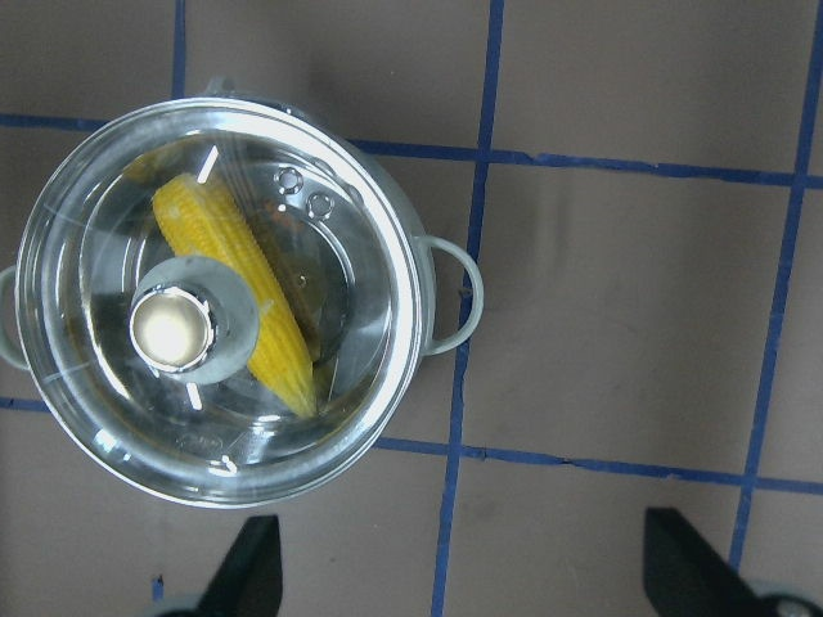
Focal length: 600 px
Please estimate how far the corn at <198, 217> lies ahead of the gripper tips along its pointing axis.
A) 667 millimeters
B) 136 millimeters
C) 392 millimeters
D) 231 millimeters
D
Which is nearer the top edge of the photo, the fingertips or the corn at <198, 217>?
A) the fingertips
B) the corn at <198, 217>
B
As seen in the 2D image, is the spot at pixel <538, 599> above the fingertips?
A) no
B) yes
A
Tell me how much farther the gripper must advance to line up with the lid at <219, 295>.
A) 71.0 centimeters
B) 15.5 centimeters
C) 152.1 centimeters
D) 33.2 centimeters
B
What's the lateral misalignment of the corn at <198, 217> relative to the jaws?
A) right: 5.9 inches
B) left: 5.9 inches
B
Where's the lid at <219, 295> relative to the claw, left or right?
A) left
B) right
A
